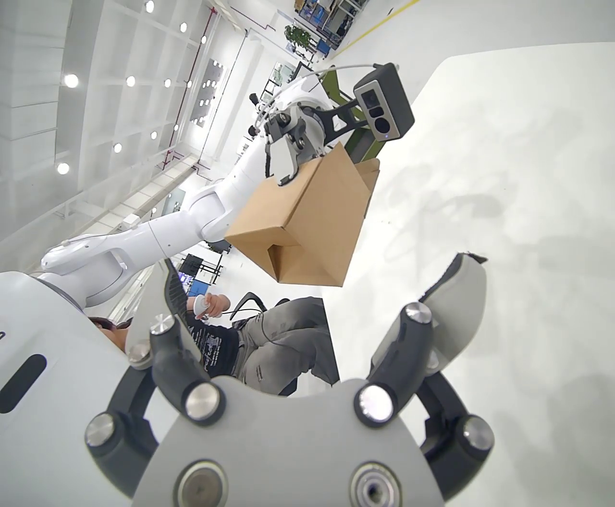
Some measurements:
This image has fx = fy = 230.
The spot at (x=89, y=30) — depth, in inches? Maybe 117.9 inches.
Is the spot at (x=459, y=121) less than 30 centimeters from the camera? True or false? False
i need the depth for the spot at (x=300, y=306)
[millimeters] The depth is 968 millimeters.
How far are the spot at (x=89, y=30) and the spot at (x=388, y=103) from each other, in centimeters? About 516.4 centimeters apart.
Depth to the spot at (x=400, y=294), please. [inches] That's 14.3 inches.
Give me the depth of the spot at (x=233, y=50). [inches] Looks like 202.6 inches.
